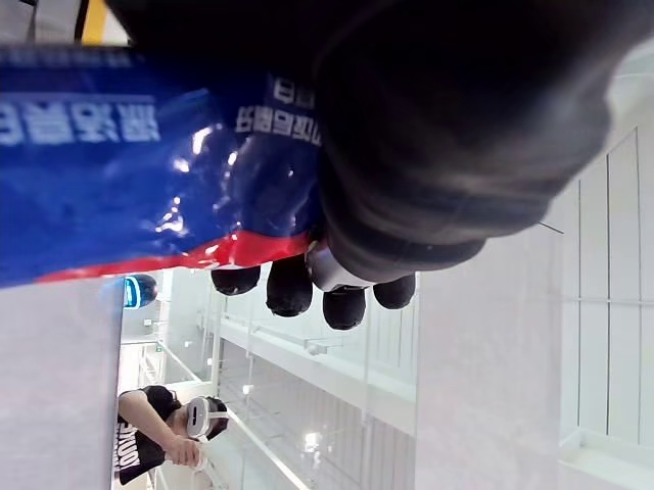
Find the blue tube and give the pixel.
(124,154)
Which is farther away in this picture, the surface at (442,347) or the surface at (120,228)?
Looks like the surface at (442,347).
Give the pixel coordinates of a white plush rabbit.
No white plush rabbit in view, so I can't say.
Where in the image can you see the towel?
I can't find the towel in this picture.
What's the distance from my viewpoint to the surface at (266,111)? A rough figure will do.
It's 3 inches away.
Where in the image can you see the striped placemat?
There isn't a striped placemat in this view.
